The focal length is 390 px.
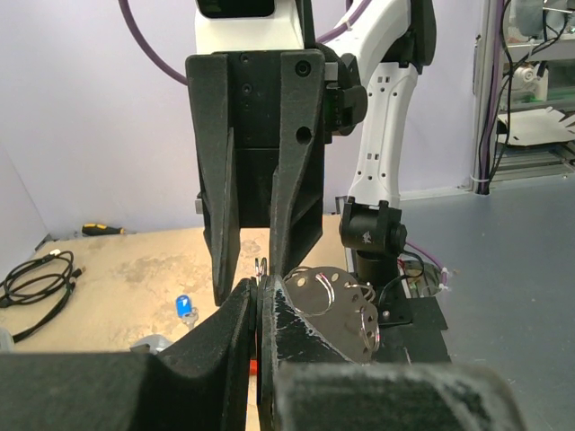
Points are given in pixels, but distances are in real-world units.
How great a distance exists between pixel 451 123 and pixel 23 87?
2.911 ft

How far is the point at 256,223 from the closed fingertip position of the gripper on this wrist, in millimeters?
88

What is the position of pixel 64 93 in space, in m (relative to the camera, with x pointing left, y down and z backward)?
(0.467, -0.255, -0.799)

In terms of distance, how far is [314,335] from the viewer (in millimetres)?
90

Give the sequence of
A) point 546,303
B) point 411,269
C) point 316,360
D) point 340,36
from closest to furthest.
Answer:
1. point 316,360
2. point 340,36
3. point 546,303
4. point 411,269

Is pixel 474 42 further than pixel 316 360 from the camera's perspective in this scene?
Yes

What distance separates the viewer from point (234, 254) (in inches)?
7.34

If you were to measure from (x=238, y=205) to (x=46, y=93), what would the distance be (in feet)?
2.585

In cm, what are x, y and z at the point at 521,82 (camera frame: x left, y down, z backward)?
(-67.1, -38.2, -111.2)

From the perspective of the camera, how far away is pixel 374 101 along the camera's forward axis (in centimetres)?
52.1

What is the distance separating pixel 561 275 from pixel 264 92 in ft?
1.912

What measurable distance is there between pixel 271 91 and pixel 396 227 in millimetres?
381

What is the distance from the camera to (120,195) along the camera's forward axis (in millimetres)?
915

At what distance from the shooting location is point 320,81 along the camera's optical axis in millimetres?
192

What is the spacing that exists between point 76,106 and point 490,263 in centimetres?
85.4

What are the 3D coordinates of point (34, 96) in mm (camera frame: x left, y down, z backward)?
(535, -252, -806)

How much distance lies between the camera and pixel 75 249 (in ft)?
2.856

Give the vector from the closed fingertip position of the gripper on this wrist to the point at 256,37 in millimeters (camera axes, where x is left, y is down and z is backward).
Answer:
(7, -119, -55)

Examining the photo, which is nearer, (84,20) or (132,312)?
(132,312)

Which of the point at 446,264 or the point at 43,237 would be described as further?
the point at 43,237

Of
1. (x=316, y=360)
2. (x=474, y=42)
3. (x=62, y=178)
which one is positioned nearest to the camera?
(x=316, y=360)

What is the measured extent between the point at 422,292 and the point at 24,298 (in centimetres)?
71.8

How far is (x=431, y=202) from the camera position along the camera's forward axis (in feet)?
2.660

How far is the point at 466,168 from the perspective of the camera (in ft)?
2.723

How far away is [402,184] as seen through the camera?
2.811 feet

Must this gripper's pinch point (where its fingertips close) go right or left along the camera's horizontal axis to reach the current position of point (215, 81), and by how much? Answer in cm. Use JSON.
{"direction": "left", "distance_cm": 2.7}

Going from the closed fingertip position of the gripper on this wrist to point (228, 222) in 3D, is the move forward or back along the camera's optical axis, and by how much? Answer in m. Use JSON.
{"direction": "forward", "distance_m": 0.031}
